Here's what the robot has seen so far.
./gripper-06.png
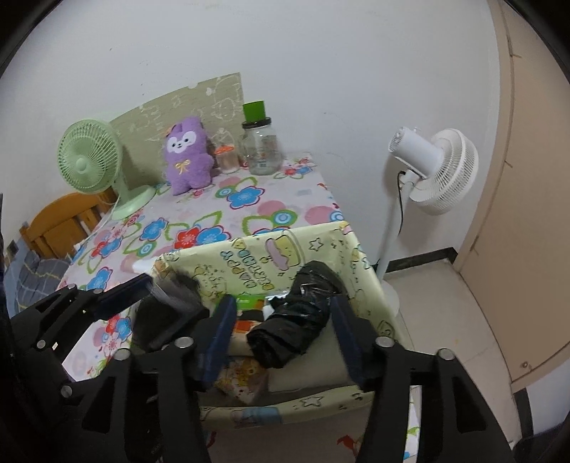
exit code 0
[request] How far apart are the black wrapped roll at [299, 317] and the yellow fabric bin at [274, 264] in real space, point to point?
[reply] roughly 68 mm
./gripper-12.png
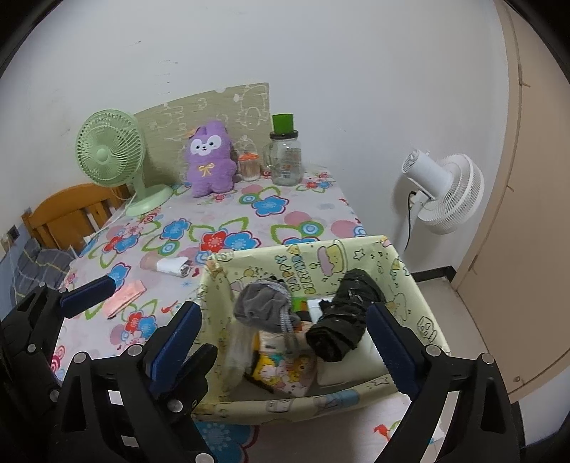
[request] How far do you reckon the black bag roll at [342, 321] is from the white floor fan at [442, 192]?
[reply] roughly 603 mm
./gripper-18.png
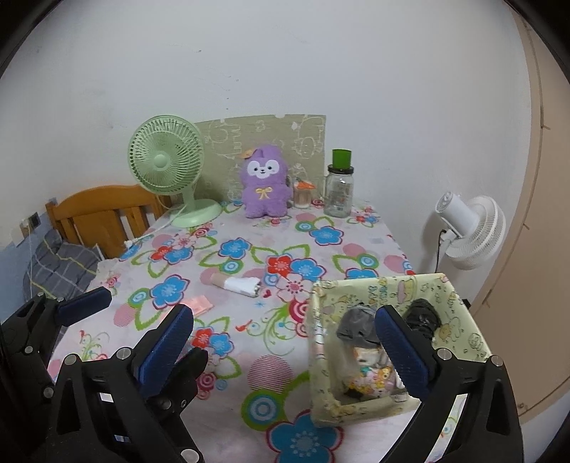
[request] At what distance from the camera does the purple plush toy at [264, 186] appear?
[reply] roughly 591 mm
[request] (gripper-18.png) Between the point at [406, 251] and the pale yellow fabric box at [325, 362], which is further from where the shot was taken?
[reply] the point at [406, 251]
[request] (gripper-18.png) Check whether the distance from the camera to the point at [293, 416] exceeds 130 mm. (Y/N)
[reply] Y
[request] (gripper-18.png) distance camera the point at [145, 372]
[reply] roughly 60 mm
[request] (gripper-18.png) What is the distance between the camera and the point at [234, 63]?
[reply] roughly 492 mm
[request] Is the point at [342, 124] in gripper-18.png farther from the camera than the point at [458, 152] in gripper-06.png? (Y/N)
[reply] Y
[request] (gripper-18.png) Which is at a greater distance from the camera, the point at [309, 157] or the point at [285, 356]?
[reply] the point at [309, 157]
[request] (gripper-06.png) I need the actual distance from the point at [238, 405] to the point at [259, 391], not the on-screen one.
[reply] roughly 25 mm
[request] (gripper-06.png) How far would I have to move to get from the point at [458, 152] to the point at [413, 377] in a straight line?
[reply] roughly 614 mm
